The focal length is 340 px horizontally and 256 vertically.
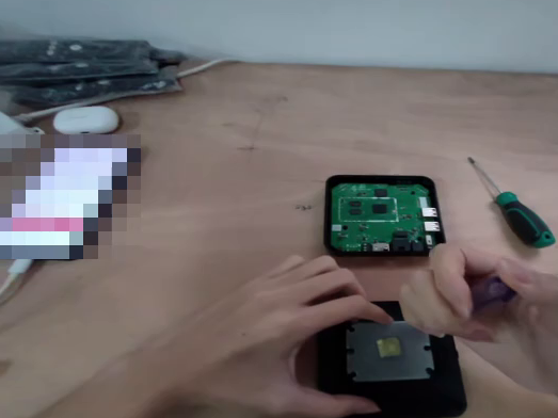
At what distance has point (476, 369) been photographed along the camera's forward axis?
8.87 inches

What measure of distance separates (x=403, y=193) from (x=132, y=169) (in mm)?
294

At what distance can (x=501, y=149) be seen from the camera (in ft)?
1.145

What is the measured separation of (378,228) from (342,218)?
0.122ft

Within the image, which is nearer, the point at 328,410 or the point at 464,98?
the point at 328,410

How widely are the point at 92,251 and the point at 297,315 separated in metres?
0.277

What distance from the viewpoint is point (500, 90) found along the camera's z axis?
408 millimetres

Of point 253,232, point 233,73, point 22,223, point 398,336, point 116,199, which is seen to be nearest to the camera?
point 398,336

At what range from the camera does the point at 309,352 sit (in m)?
0.260

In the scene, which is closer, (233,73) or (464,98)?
(464,98)

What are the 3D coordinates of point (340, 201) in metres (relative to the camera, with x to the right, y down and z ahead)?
(0.063, -0.009, 0.329)

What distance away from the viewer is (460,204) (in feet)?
1.038

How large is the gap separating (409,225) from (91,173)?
0.330 metres

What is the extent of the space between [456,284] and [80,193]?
36.8 centimetres

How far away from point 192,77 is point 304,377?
47.8cm

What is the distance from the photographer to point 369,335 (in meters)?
0.248

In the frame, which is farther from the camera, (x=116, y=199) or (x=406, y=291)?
(x=116, y=199)

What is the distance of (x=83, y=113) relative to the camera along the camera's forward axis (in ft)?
1.417

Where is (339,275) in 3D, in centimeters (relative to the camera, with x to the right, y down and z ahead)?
(4.5, 6.4, 24.2)

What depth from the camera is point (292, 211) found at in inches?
13.33

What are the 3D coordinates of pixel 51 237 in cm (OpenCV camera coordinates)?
(-20.2, 3.6, 37.4)

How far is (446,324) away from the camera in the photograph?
6.41 inches

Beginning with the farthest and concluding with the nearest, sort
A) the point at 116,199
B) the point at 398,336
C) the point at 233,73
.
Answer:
the point at 233,73
the point at 116,199
the point at 398,336
